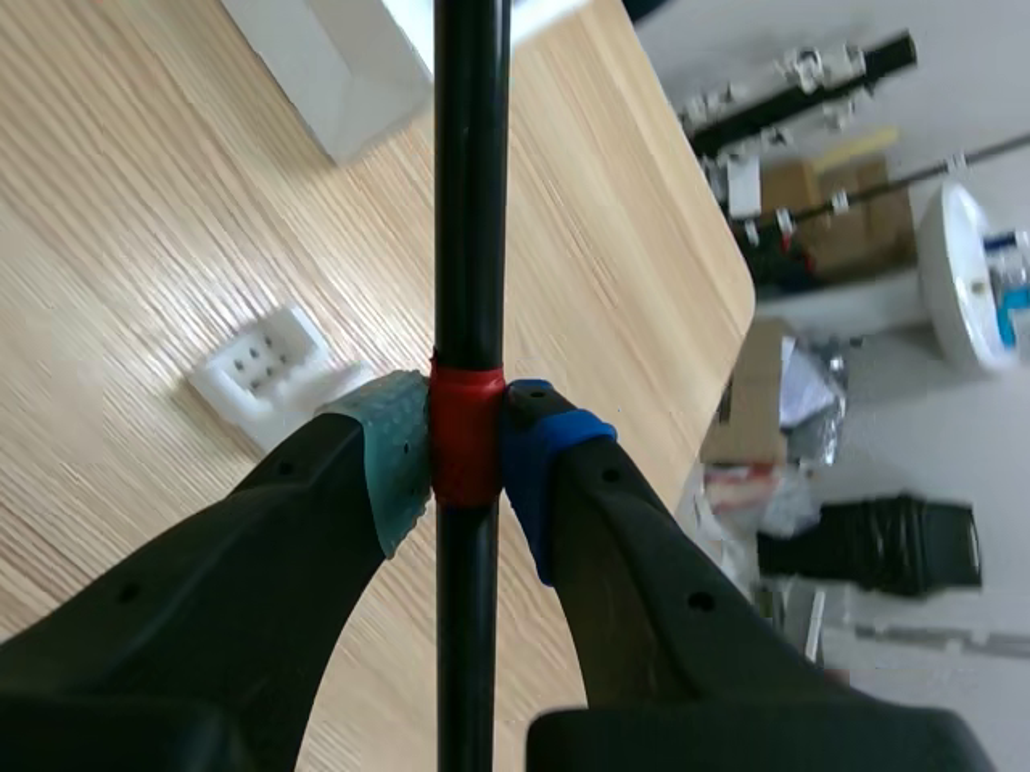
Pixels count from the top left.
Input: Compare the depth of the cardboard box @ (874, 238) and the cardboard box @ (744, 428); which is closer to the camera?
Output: The cardboard box @ (744, 428).
